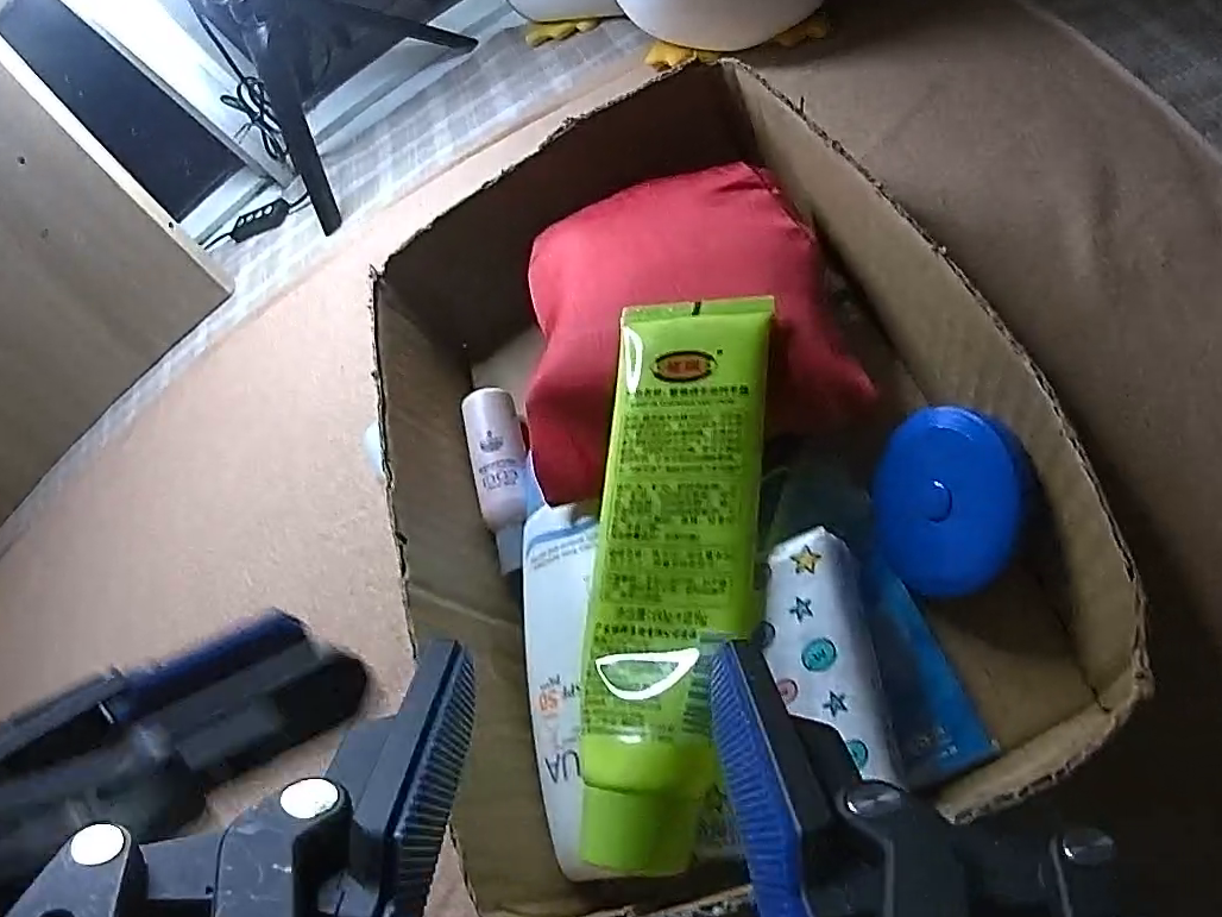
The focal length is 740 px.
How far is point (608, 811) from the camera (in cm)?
15.9
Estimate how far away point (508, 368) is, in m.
0.315
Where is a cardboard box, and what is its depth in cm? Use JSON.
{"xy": [1051, 657], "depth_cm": 16.9}
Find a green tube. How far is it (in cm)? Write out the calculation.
Position in the image: (675, 577)
Edge pixels: (594, 574), (757, 592)
Apparent span = √((757 - 594)² + (592 - 574)²) = 164 px
Actual span ≈ 4.2 cm
Depth = focal length · actual span / apparent span = 740 · 4.2 / 164 = 19.0 cm
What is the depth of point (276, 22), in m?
0.402
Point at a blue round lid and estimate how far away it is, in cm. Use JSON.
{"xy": [952, 475], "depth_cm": 17.4}
